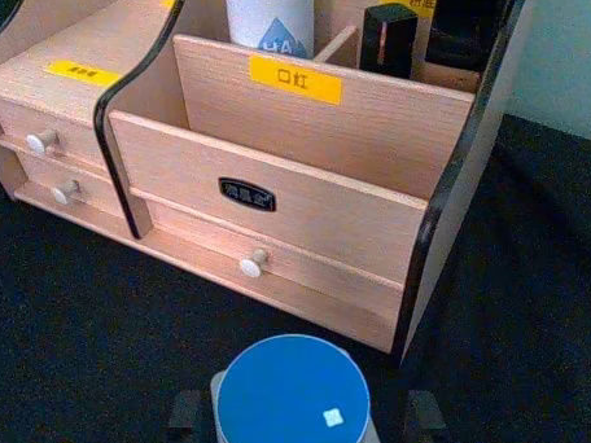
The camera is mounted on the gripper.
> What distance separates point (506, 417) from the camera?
~223 millimeters
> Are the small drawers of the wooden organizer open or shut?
The small drawers all appear to be shut.
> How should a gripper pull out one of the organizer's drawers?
Grip its small round knob and pull gently straight outward, keeping the organizer steady.
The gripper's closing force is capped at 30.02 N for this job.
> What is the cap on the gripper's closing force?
30.02 N
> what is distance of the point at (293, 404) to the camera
~172 millimeters
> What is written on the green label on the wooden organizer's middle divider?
The label is yellow, not green; it reads 口红.
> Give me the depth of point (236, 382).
~177 millimeters
